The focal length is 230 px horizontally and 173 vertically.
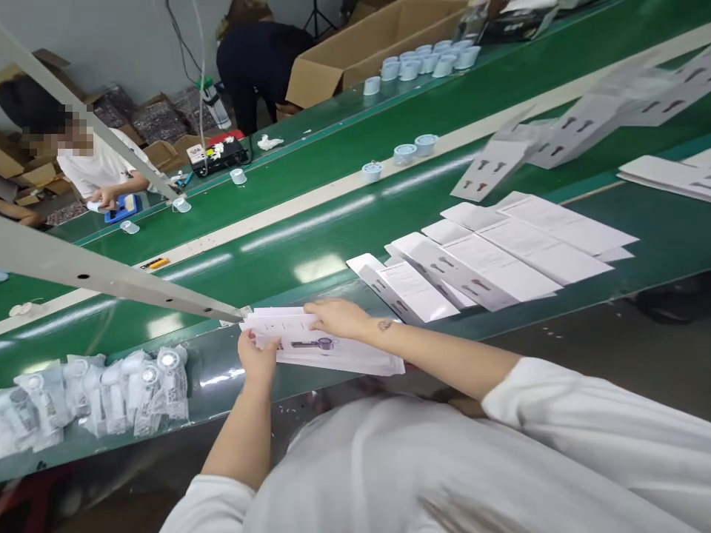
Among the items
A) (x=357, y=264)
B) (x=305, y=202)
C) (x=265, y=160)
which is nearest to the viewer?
(x=357, y=264)

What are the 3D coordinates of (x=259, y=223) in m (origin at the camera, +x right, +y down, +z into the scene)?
(-0.298, -0.198, 0.741)

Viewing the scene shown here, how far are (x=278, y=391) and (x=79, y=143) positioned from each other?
5.072ft

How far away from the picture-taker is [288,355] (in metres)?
0.538

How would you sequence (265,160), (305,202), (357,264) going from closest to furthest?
(357,264) → (305,202) → (265,160)

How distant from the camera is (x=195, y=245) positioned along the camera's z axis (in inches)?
26.89

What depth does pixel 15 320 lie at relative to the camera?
45.0 cm

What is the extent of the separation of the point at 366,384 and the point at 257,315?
803 mm

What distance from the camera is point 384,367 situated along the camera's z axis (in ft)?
1.874

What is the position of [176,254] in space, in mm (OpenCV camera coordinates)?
(-591, -60, 660)

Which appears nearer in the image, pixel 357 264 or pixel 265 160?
pixel 357 264

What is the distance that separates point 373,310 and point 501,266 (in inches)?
9.88

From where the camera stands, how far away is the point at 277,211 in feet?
2.478

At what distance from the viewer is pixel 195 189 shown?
2.707 ft

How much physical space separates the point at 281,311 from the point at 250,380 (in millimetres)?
211

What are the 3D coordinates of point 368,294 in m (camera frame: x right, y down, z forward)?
(0.029, 0.091, 0.661)

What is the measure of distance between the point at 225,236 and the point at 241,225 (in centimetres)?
7.6

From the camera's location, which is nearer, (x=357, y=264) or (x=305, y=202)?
(x=357, y=264)

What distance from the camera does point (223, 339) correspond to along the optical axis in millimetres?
566

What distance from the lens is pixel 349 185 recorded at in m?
0.832

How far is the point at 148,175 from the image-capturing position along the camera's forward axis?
0.647 metres

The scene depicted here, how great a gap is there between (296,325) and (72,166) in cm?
132.8
